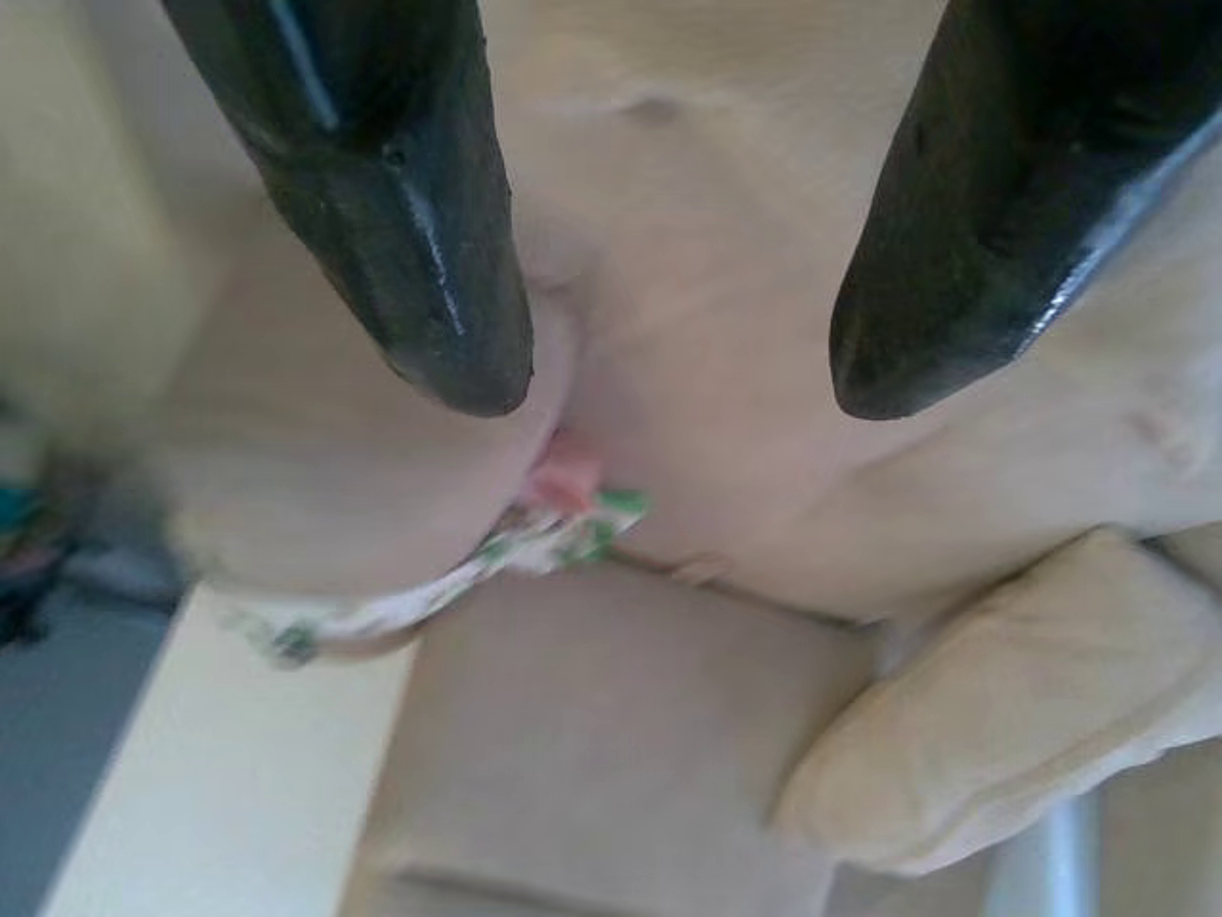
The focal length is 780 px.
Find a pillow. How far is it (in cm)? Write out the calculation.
Position in the image: (961, 734)
Edge pixels: (954, 625), (1045, 811)
Apparent size = sqrt((1045 - 954)**2 + (811 - 625)**2) = 207 px
Physical size ~ 22.8 cm
Distance = focal length * physical size / apparent size = 780 * 22.8 / 207 = 85.9 cm
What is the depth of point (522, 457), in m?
0.488
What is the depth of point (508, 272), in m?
0.080
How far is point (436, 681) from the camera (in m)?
0.870
